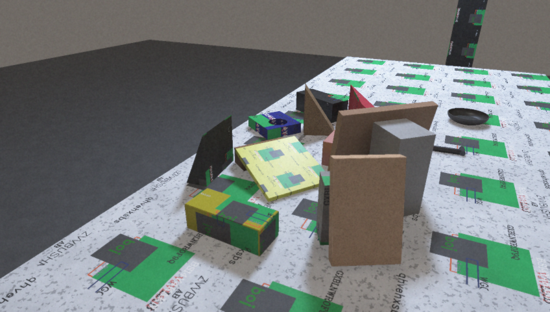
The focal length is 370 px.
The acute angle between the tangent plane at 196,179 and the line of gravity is 0 degrees.
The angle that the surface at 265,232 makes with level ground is 90 degrees.
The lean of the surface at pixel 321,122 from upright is 0 degrees.
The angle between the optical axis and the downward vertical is 64 degrees.
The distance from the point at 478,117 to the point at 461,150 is 21 cm.
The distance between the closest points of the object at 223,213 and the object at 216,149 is 6 cm.
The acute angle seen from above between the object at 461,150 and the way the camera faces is 69 degrees.
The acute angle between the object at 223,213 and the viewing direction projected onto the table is 61 degrees.
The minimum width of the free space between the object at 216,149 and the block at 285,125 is 10 cm.
